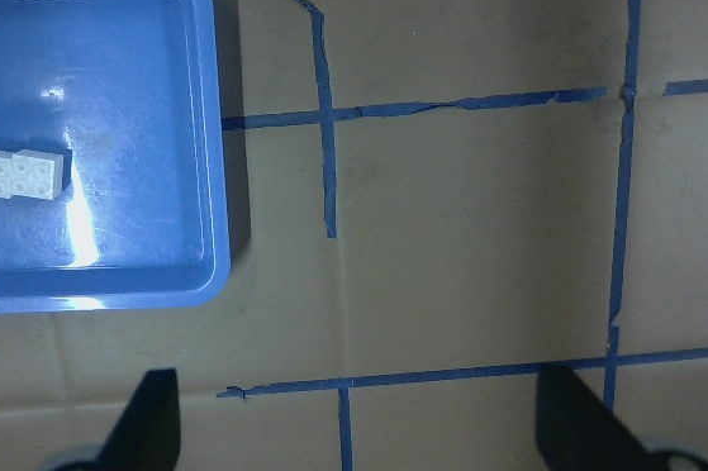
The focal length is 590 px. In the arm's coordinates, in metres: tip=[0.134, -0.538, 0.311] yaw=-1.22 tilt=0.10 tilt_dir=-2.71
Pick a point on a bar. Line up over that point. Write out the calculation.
Bar: pixel (18, 174)
Spot straight below the gripper: (323, 164)
Offset right in the image: about -0.232 m
Offset up in the image: about 0.002 m
Image right, in the arm's axes = (cos(yaw), sin(yaw)) = (cos(-1.22), sin(-1.22)) = (0.344, -0.939)
Image up, in the arm's axes = (-sin(yaw), cos(yaw)) = (0.939, 0.344)
Move = offset right * image right + offset up * image up = -0.232 * (0.344, -0.939) + 0.002 * (0.939, 0.344) = (-0.078, 0.219) m
Target = tip + move = (0.134, -0.538) + (-0.078, 0.219) = (0.056, -0.319) m
Length of the move = sqrt((-0.078)^2 + 0.219^2) = 0.232 m
Lined up to begin with (within 0.02 m)? 0.232 >= 0.02, so no
